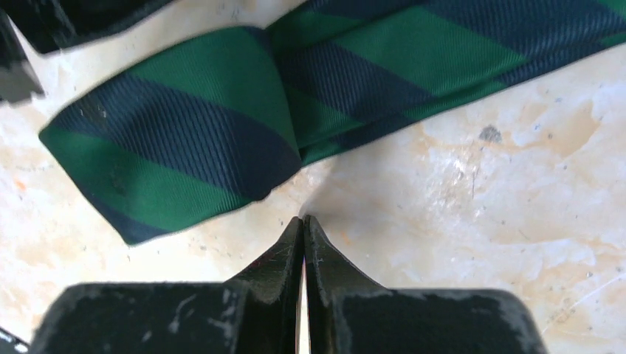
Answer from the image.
Ranking the surface at (433, 191) and the surface at (141, 200) by distance from the camera, which comes out farther?
the surface at (433, 191)

From where this photo was taken, how far away is the surface at (315, 266)?
8.8 centimetres

Find the depth of the surface at (295, 91).
12.5 centimetres

Check whether the distance from the camera to the surface at (561, 161) is below 30 centimetres. Reply YES or NO.
YES

Depth reading at the surface at (549, 108)?
11.6 centimetres

Not the pixel distance, the real one: how far is the surface at (141, 200) from the surface at (433, 191)?
10.9 centimetres

